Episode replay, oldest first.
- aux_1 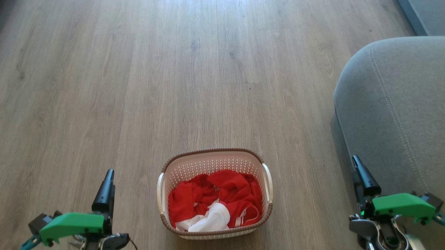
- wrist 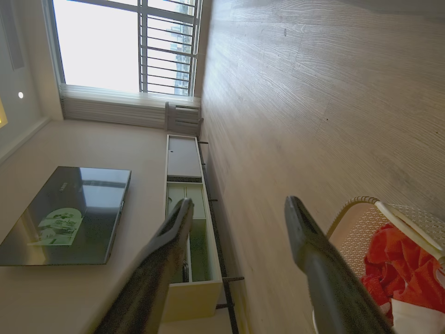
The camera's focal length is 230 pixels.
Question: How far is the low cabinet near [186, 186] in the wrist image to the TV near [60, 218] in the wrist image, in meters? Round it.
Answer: 1.1 metres

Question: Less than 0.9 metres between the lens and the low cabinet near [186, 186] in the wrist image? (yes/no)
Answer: no

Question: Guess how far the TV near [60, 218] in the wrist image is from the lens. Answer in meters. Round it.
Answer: 2.0 metres, roughly.

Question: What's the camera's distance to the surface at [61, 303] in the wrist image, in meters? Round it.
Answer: About 1.5 metres.

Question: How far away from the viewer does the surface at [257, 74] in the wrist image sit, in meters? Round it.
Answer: Somewhere near 1.3 metres.

